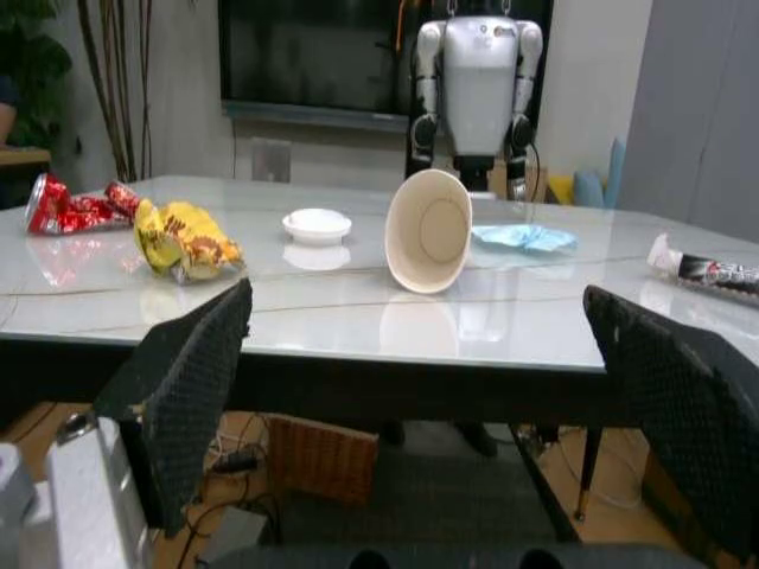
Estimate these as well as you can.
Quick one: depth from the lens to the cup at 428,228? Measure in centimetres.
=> Around 38.8 centimetres.
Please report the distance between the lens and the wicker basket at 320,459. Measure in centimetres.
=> Depth: 105.0 centimetres.
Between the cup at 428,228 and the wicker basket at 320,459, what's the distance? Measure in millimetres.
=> approx 804 millimetres
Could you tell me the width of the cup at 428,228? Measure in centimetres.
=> Somewhere near 8.2 centimetres.
